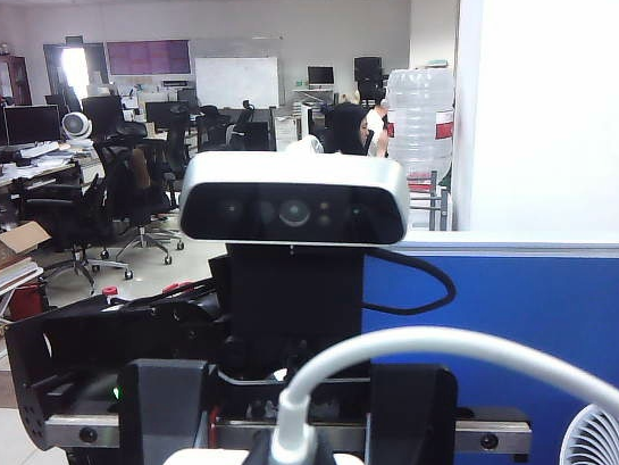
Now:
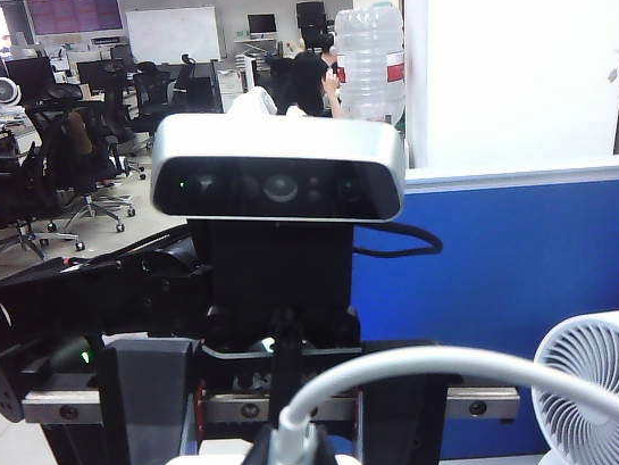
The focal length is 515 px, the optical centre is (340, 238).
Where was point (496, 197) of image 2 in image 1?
[532, 266]
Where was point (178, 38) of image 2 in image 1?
[241, 84]
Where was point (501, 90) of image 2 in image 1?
[550, 154]
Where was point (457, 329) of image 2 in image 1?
[486, 396]
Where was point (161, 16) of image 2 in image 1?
[227, 64]
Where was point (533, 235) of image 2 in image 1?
[569, 308]
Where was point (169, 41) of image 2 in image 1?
[233, 87]
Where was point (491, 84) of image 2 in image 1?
[539, 148]
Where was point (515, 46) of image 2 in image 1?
[565, 112]
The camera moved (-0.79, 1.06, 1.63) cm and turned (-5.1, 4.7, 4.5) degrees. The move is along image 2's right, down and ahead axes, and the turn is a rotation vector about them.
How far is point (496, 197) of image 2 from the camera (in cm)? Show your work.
Same point in image 1: (532, 266)
Lens distortion: small
Corrected for the turn = (532, 266) rotated by (5.1, -4.7, -4.5) degrees = (485, 207)
Disparity in x = 485 - 496 = -11 px
Pixels from centre = 485 - 340 = 145 px
Depth = (focal length · move right - pixels from centre · move ahead) / disparity = (515 · (-0.79) - 145 · 1.63) / (-11) = (-406.85 - 236.35) / (-11) = -643.2 / (-11) = 58.5 cm
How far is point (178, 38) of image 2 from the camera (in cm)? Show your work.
Same point in image 1: (241, 84)
Lens distortion: small
Corrected for the turn = (241, 84) rotated by (5.1, -4.7, -4.5) degrees = (178, 39)
Disparity in y = 39 - 38 = 1 px, too small to triangulate
Depth ≈ 560.3 cm
